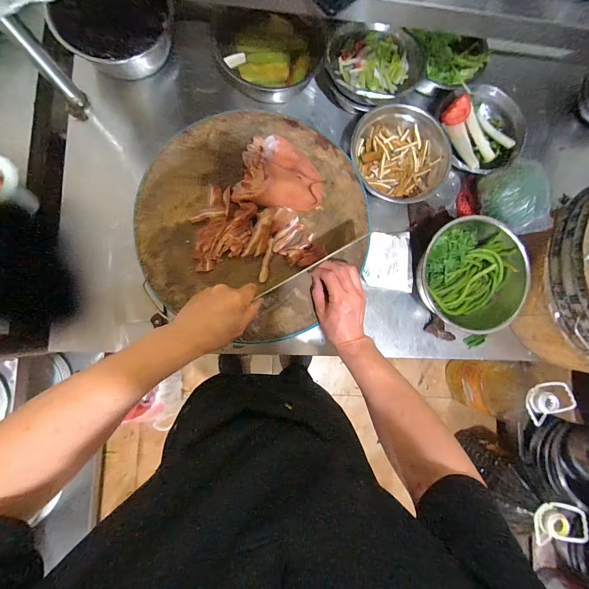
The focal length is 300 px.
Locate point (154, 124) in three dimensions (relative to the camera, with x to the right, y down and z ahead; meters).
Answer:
(-0.375, -0.456, 0.799)

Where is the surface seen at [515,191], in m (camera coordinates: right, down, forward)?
(0.458, -0.213, 0.618)

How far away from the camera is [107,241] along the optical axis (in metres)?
0.651

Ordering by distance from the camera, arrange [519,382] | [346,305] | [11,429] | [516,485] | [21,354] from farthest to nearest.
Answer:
[519,382], [516,485], [21,354], [346,305], [11,429]

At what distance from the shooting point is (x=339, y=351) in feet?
1.601

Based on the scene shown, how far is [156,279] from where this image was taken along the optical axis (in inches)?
19.96

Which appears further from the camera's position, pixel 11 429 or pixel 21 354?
pixel 21 354

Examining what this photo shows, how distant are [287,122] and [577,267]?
599 millimetres

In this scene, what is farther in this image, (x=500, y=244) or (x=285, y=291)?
(x=500, y=244)

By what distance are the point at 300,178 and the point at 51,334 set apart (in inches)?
23.44

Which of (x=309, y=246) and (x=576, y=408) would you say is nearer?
(x=309, y=246)

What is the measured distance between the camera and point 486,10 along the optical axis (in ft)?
1.520

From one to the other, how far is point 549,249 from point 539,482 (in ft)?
3.856

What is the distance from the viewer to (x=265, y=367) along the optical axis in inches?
55.40

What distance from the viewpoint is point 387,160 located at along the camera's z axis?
0.694m

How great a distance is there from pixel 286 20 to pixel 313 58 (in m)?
0.091

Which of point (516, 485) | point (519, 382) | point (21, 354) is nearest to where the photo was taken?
point (21, 354)

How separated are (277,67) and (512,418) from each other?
61.98 inches

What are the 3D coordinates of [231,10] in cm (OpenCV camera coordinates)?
(-13.8, -62.1, 65.1)

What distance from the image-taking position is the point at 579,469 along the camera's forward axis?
1176 mm

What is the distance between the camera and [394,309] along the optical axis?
2.268ft

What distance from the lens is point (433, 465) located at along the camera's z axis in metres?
0.350

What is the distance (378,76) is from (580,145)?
60.4cm
